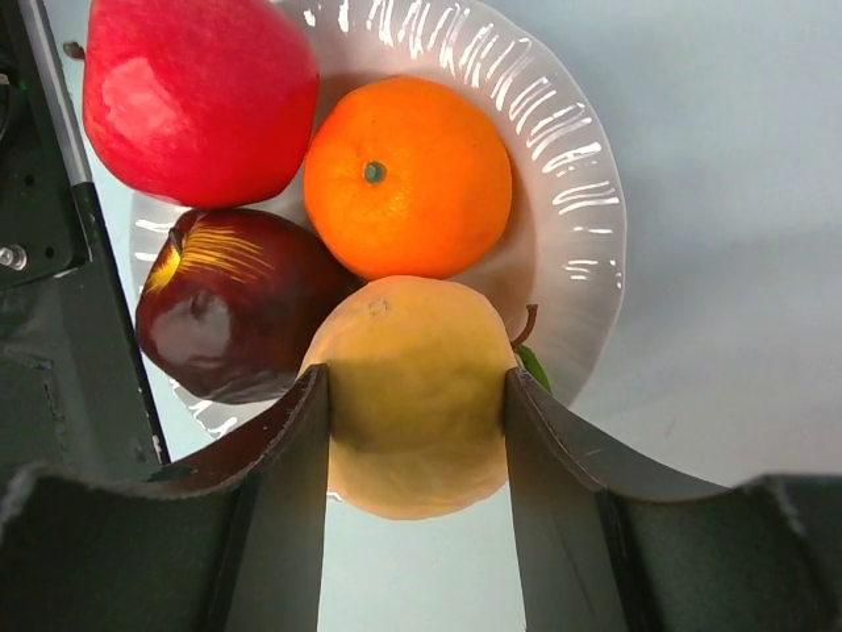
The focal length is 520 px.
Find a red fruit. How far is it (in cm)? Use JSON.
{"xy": [200, 88], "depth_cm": 15.0}
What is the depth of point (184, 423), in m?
0.275
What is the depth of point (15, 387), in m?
0.295
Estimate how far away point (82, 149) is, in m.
0.277
